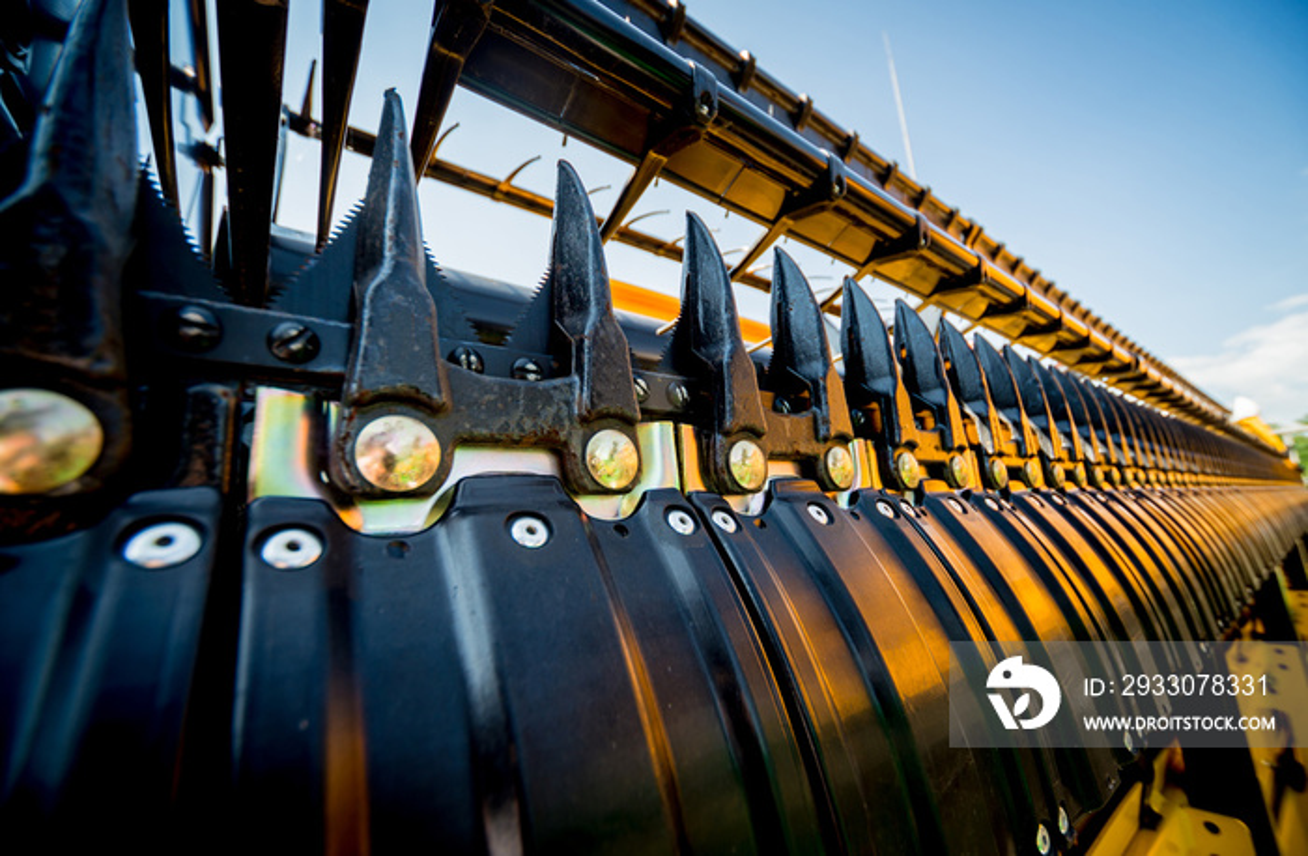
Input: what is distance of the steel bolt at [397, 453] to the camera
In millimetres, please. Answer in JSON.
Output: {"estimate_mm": 174}
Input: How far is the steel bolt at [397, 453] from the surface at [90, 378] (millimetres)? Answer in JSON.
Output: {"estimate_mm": 68}
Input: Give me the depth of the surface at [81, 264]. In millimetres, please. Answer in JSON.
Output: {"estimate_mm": 135}
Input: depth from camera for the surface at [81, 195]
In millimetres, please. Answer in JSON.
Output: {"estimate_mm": 137}
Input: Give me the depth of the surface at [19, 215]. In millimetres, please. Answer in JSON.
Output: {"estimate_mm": 129}
